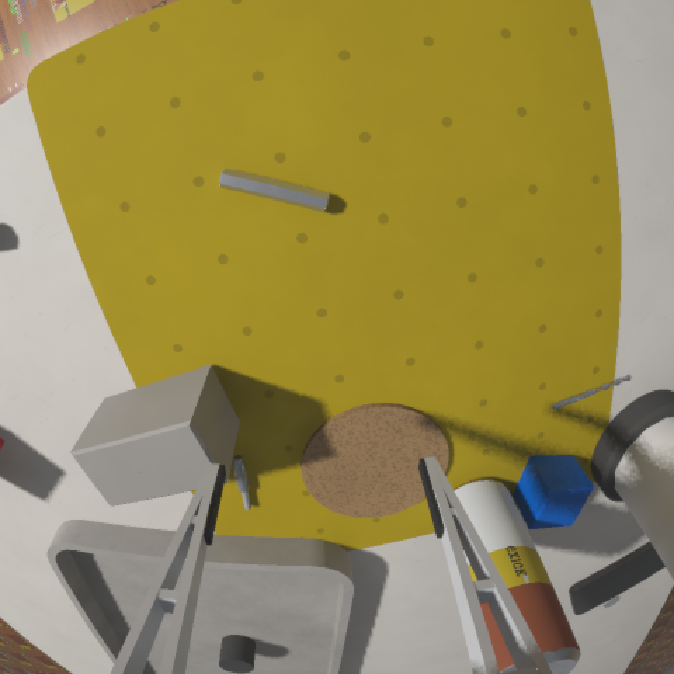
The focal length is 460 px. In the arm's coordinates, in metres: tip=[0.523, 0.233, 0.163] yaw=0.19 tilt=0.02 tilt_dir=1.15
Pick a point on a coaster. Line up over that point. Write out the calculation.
Coaster: pixel (371, 459)
Spot straight below the gripper: (316, 355)
Offset right in the image ≈ 0.030 m
Offset up in the image ≈ -0.068 m
Image right, in the arm's axes = (cos(yaw), sin(yaw)) = (cos(0.19), sin(0.19)) = (0.982, 0.189)
Image up, in the arm's axes = (-sin(yaw), cos(yaw)) = (-0.189, 0.982)
Move = offset right × image right + offset up × image up = 0.030 × (0.982, 0.189) + (-0.068) × (-0.189, 0.982) = (0.042, -0.061) m
New position = tip + move = (0.523, 0.233) + (0.042, -0.061) = (0.565, 0.172) m
Distance to move = √(0.042² + (-0.061)²) = 0.074 m
Lined up before moving (within 0.02 m)? 0.074 ≥ 0.02, so no
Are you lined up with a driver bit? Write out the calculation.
Driver bit: pixel (274, 190)
Spot straight below the gripper: (316, 355)
Offset right in the image ≈ -0.016 m
Offset up in the image ≈ 0.085 m
Image right, in the arm's axes = (cos(yaw), sin(yaw)) = (cos(0.19), sin(0.19)) = (0.982, 0.189)
Image up, in the arm's axes = (-sin(yaw), cos(yaw)) = (-0.189, 0.982)
Move = offset right × image right + offset up × image up = -0.016 × (0.982, 0.189) + 0.085 × (-0.189, 0.982) = (-0.032, 0.080) m
New position = tip + move = (0.523, 0.233) + (-0.032, 0.080) = (0.491, 0.313) m
Distance to move = √((-0.032)² + 0.080²) = 0.086 m
Lined up (within 0.02 m)? 0.086 ≥ 0.02, so no
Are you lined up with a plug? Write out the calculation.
Plug: pixel (242, 479)
Spot straight below the gripper: (316, 355)
Offset right in the image ≈ -0.047 m
Offset up in the image ≈ -0.079 m
Image right, in the arm's axes = (cos(yaw), sin(yaw)) = (cos(0.19), sin(0.19)) = (0.982, 0.189)
Image up, in the arm's axes = (-sin(yaw), cos(yaw)) = (-0.189, 0.982)
Move = offset right × image right + offset up × image up = -0.047 × (0.982, 0.189) + (-0.079) × (-0.189, 0.982) = (-0.031, -0.086) m
New position = tip + move = (0.523, 0.233) + (-0.031, -0.086) = (0.492, 0.147) m
Distance to move = √((-0.031)² + (-0.086)²) = 0.091 m
Lined up (within 0.02 m)? 0.091 ≥ 0.02, so no
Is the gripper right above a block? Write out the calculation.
Block: pixel (159, 438)
Spot straight below the gripper: (316, 355)
Offset right in the image ≈ -0.071 m
Offset up in the image ≈ -0.012 m
Image right, in the arm's axes = (cos(yaw), sin(yaw)) = (cos(0.19), sin(0.19)) = (0.982, 0.189)
Image up, in the arm's axes = (-sin(yaw), cos(yaw)) = (-0.189, 0.982)
Move = offset right × image right + offset up × image up = -0.071 × (0.982, 0.189) + (-0.012) × (-0.189, 0.982) = (-0.067, -0.025) m
New position = tip + move = (0.523, 0.233) + (-0.067, -0.025) = (0.456, 0.208) m
Distance to move = √((-0.067)² + (-0.025)²) = 0.072 m
Lined up (within 0.02 m)? 0.072 ≥ 0.02, so no
